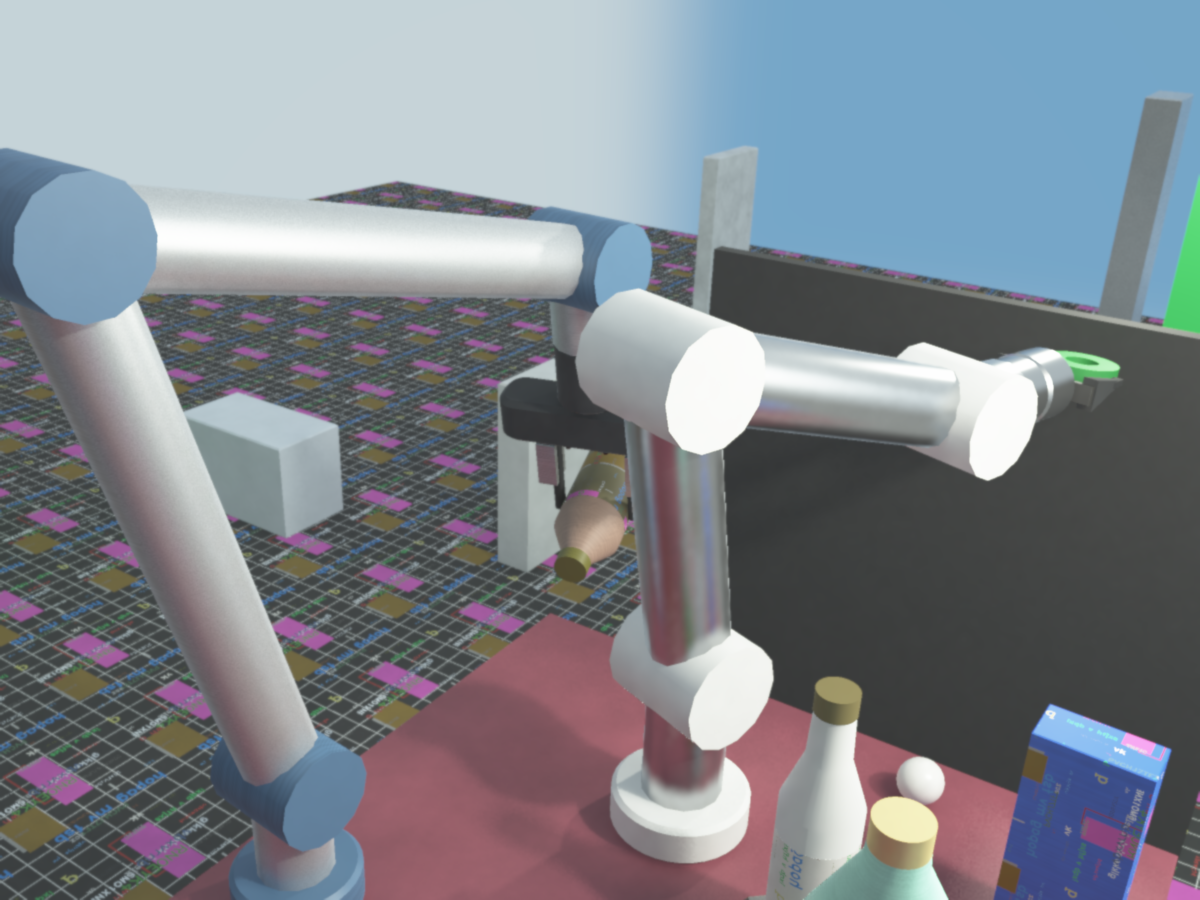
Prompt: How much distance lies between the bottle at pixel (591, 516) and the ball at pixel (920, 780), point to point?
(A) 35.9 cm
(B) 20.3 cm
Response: A

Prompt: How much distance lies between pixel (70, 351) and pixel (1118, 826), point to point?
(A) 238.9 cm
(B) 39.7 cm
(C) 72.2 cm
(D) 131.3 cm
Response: C

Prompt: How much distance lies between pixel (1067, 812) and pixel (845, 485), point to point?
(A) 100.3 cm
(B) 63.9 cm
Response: B

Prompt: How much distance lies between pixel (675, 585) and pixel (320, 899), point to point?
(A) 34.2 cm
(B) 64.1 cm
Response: A

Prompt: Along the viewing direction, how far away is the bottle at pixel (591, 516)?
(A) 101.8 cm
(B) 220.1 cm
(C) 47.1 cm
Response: A

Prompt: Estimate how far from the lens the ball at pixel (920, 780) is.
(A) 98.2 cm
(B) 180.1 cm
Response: A

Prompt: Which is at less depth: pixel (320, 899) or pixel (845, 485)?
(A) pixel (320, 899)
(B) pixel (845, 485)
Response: A

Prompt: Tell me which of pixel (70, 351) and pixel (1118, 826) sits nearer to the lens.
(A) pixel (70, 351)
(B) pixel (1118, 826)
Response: A

